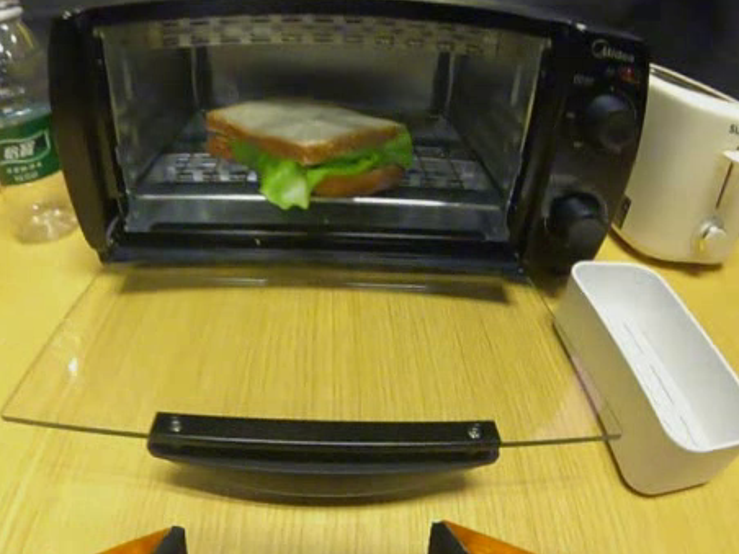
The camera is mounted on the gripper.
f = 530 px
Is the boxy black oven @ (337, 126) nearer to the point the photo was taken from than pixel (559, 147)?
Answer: no
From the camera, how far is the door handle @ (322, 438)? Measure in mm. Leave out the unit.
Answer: 181
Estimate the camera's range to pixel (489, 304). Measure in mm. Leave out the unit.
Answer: 309
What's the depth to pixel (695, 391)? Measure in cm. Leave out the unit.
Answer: 23.0
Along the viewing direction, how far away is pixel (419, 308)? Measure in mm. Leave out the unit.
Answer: 303
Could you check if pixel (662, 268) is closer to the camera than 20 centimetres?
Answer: no
